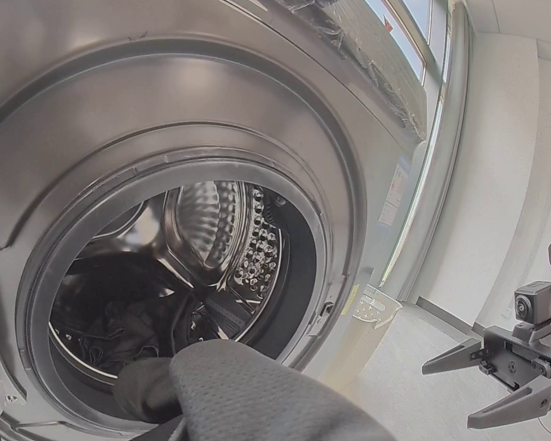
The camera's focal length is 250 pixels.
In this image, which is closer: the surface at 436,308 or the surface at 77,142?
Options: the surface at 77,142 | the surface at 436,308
the surface at 77,142
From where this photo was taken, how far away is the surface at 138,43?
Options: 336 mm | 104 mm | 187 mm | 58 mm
104 mm
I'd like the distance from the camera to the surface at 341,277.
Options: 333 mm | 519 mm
333 mm
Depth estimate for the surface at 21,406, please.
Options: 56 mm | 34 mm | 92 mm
92 mm
